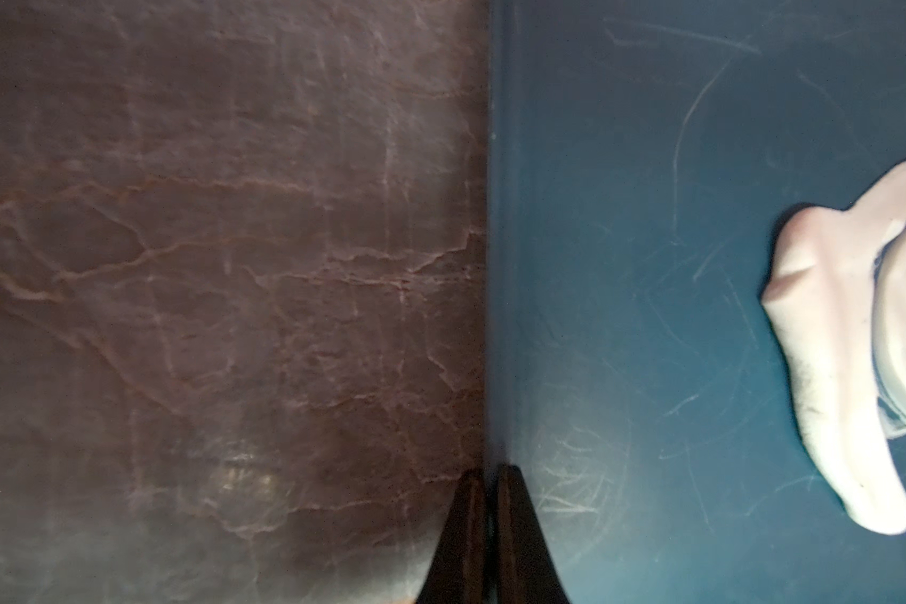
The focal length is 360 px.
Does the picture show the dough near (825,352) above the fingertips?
yes

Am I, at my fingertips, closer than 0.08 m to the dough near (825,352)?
no

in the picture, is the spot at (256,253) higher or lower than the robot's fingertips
higher

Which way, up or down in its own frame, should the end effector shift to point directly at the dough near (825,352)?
up

